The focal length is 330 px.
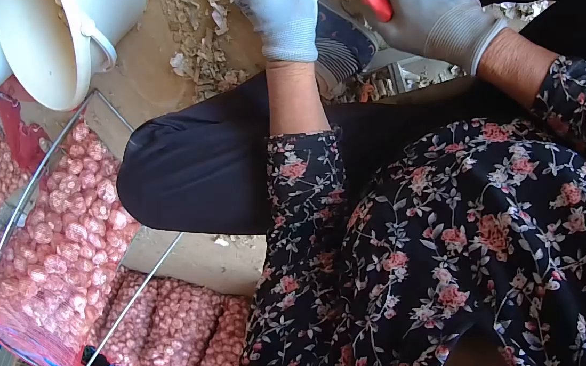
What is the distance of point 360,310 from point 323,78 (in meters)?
0.380

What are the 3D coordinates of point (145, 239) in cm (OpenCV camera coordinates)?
(-72.1, 28.8, 147.2)

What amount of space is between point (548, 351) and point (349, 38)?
492mm

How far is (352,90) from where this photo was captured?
600mm

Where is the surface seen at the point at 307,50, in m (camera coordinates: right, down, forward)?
(0.012, -0.126, 0.294)

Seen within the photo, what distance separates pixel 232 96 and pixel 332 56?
0.168 m

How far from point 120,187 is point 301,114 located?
0.276 m

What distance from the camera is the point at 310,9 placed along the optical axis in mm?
271

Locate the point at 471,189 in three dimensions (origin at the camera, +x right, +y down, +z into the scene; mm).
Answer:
(123, 7, 205)

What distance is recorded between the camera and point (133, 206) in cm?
41.5

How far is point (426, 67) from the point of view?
0.562m

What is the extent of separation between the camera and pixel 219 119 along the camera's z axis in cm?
40.4

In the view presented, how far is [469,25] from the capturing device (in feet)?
0.710

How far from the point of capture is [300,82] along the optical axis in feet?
0.989

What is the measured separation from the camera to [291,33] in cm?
27.9

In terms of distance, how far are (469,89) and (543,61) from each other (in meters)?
0.175

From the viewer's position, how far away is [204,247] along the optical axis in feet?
4.300
